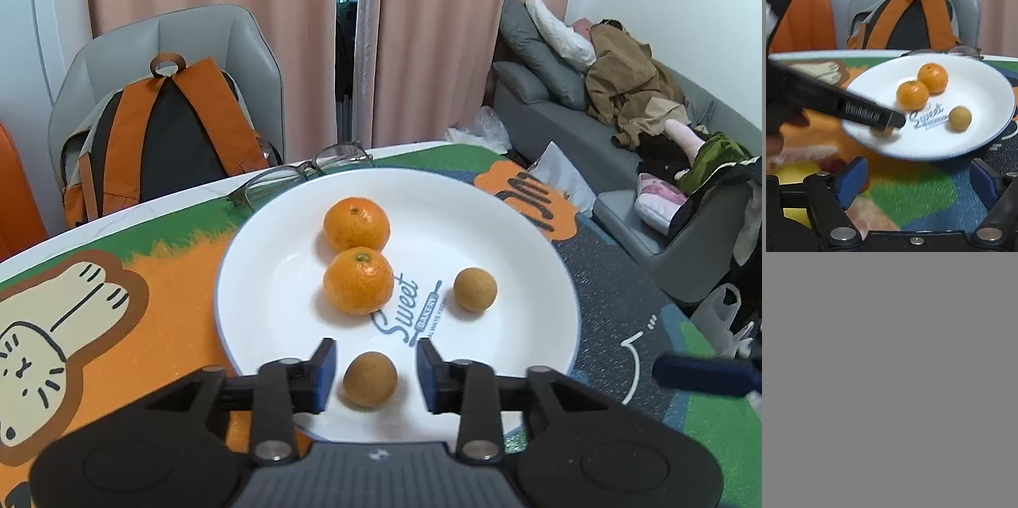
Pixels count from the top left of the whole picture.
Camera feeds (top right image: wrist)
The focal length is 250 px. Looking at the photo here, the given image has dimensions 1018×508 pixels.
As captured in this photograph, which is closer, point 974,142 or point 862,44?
point 974,142

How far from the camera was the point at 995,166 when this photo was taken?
0.770 feet

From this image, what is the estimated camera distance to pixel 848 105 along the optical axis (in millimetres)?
165

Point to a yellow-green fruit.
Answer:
(795, 172)

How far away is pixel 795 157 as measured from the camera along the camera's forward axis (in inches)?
10.04

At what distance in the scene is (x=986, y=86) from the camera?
0.299 metres

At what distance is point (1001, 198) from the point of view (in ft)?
0.245

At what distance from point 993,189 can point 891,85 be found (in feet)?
0.884

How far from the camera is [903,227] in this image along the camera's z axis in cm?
20.2

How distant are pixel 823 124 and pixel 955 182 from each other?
0.192 m

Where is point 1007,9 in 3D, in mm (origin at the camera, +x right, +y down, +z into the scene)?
(662, -672, 1216)

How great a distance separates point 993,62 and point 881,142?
268mm

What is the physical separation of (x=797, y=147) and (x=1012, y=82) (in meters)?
0.313

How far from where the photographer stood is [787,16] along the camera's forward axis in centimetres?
102.1

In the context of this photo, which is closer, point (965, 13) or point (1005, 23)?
point (965, 13)

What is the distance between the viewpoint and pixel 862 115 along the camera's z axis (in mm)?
175

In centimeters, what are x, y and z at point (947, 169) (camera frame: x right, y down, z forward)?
(5.5, 4.4, 24.3)
